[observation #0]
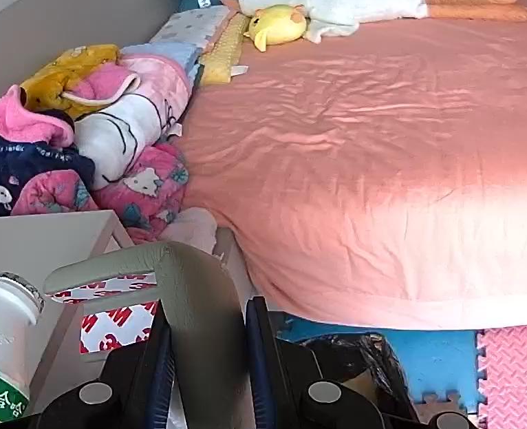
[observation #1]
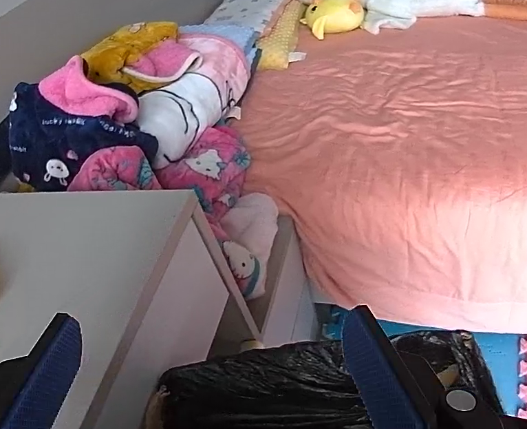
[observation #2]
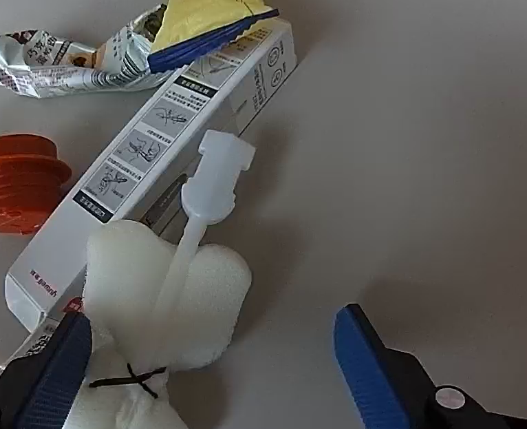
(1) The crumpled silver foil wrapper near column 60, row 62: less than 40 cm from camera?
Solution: Yes
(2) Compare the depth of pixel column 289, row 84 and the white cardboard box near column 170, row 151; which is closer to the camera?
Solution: white cardboard box near column 170, row 151
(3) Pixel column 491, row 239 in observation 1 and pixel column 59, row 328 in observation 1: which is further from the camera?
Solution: pixel column 491, row 239 in observation 1
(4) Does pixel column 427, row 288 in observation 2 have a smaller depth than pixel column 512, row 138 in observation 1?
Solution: Yes
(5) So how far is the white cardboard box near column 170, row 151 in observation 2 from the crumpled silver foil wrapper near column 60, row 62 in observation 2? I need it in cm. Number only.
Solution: 11
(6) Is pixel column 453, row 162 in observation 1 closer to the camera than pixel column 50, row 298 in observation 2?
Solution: No
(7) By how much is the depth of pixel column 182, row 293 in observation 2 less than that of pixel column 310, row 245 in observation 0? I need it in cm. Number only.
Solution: 74
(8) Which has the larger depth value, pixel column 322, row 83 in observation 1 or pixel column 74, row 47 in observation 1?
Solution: pixel column 322, row 83 in observation 1
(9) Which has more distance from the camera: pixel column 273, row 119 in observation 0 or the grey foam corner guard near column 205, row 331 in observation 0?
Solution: pixel column 273, row 119 in observation 0
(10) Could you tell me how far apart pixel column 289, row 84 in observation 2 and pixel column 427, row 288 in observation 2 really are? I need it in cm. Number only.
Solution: 10
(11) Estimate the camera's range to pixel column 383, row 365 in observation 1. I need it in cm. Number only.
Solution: 9
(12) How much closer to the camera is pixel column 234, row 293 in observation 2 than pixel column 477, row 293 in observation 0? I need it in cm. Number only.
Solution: 73
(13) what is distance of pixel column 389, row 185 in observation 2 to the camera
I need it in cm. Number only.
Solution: 15
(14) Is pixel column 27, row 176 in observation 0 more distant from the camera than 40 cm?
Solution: Yes
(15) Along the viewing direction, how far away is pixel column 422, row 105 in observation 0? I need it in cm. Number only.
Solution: 96
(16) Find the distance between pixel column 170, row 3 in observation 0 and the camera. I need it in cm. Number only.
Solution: 169
